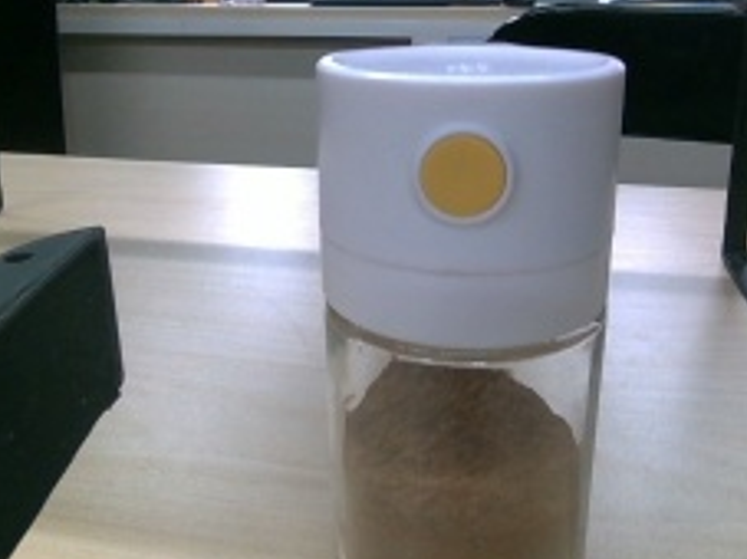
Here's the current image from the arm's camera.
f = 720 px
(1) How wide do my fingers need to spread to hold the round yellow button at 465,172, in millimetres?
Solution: 14 millimetres.
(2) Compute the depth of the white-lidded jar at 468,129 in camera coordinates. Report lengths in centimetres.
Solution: 11.5 centimetres.
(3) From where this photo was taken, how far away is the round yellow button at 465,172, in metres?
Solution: 0.117 metres.
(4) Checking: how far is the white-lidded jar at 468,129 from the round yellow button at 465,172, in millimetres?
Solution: 7 millimetres.
